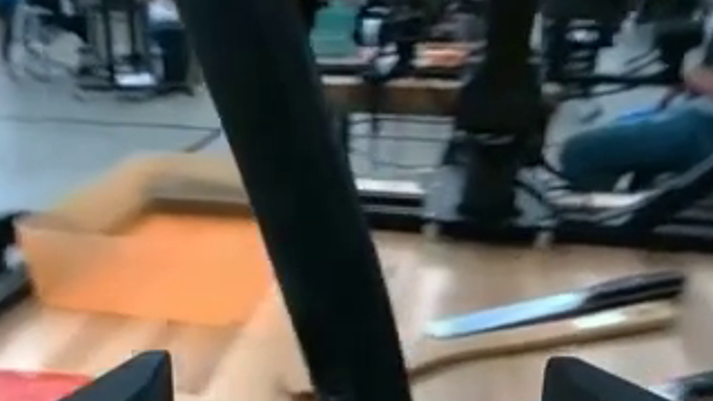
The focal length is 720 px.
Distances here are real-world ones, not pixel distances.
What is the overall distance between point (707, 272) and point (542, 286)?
0.160 metres

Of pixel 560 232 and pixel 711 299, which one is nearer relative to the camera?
pixel 711 299

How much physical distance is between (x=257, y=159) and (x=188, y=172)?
0.644 meters

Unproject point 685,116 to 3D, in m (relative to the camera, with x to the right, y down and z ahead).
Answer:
(0.834, -0.207, 1.942)

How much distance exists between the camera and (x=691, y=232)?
709 mm

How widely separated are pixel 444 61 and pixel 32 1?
405.0 cm

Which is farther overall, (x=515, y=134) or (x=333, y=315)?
(x=515, y=134)

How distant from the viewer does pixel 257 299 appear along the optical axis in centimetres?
56.2

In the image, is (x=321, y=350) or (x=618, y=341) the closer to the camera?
(x=321, y=350)

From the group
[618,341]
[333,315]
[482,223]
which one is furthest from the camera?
[482,223]

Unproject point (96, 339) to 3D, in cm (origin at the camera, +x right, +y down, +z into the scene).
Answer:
(-18.8, 10.0, 50.2)

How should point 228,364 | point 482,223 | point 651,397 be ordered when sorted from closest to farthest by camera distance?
point 651,397 → point 228,364 → point 482,223

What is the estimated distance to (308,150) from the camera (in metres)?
0.140

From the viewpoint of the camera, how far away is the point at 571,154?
2.104 meters

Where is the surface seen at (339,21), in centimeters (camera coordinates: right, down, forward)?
(-5.5, -52.0, 218.4)

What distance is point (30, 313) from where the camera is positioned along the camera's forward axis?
0.536m

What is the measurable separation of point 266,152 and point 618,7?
192 mm

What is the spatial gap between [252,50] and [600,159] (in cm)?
205.1

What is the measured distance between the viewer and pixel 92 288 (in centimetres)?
53.7

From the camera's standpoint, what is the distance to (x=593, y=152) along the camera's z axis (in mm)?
2078

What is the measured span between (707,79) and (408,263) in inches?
57.50

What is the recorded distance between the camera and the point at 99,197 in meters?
0.674

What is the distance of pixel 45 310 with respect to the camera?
1.776ft
